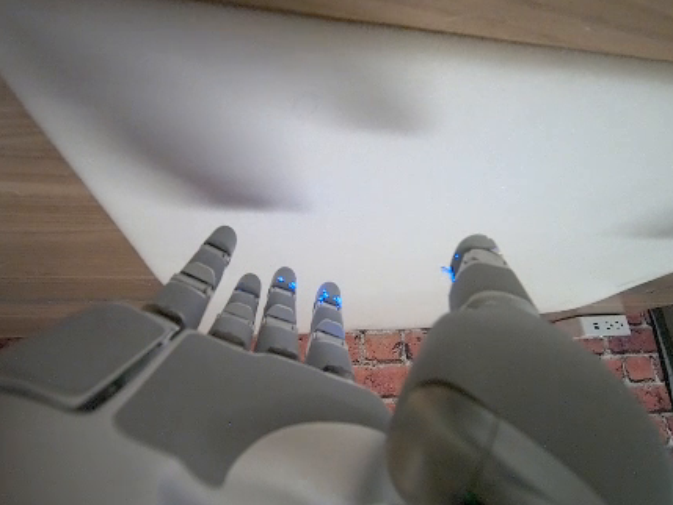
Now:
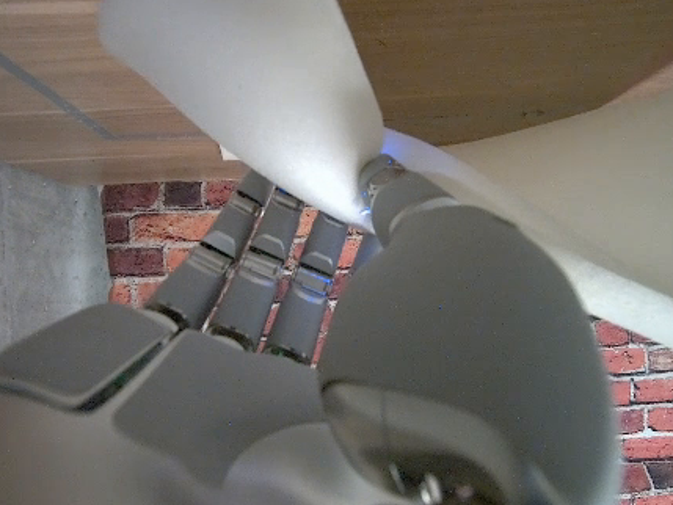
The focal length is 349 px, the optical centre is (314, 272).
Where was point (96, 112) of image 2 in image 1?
out of view
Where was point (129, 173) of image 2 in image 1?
[12, 329]
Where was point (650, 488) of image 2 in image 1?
out of view
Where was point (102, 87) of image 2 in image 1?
out of view
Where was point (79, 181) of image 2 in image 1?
out of view
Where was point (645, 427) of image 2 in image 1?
out of view
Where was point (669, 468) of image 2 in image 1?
out of view
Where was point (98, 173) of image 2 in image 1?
out of view
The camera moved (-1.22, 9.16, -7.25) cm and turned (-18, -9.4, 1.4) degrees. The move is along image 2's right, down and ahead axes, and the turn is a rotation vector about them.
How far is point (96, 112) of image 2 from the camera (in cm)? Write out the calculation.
Same point in image 1: out of view, so can't triangulate
Estimated depth ≈ 45.6 cm
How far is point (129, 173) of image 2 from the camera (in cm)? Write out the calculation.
Same point in image 1: (12, 329)
Lens distortion: small, but non-square pixels can throw off triangulation
Estimated depth ≈ 71.1 cm
